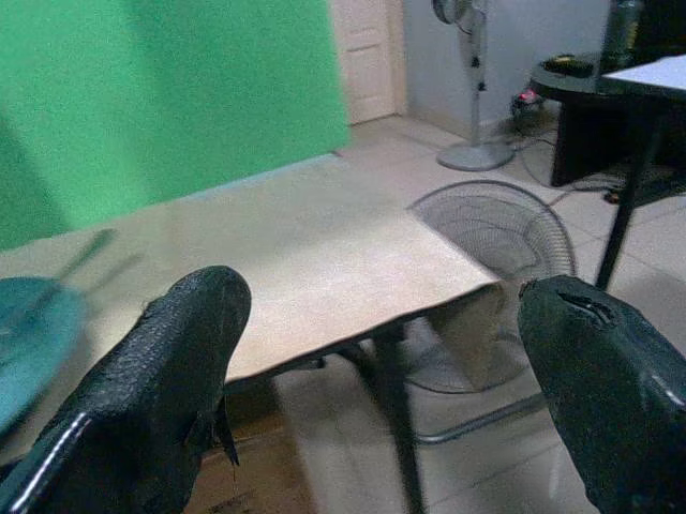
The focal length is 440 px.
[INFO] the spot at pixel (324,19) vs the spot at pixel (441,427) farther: The spot at pixel (441,427).
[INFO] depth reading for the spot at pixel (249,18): 48.9 cm.
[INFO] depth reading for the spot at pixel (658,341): 6.7 cm.
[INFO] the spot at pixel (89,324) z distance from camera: 35.7 cm.
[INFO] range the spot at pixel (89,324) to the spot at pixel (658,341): 39.1 cm.
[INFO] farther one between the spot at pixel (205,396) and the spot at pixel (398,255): The spot at pixel (398,255).
